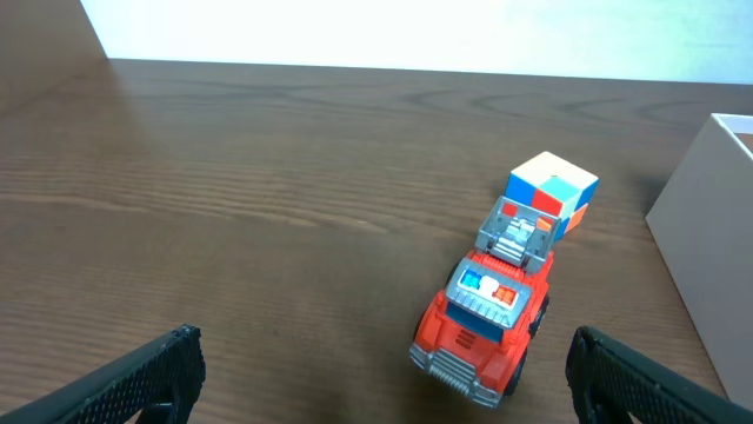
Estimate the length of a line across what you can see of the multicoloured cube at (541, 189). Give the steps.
True size ≈ 6.8 cm
Edges: (510, 174), (584, 211)
Apparent size = √((584 - 510)² + (211 - 174)²) = 83 px
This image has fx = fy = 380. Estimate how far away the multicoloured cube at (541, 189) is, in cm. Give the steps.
Distance from the camera = focal length · true size / apparent size = 380 · 6.8 / 83 = 31.1 cm
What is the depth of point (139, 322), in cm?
26.6
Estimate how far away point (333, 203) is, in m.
0.358
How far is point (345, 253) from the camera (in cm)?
31.2
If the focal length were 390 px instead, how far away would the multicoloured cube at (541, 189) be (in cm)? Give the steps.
Distance from the camera = focal length · true size / apparent size = 390 · 6.8 / 83 = 32.0 cm
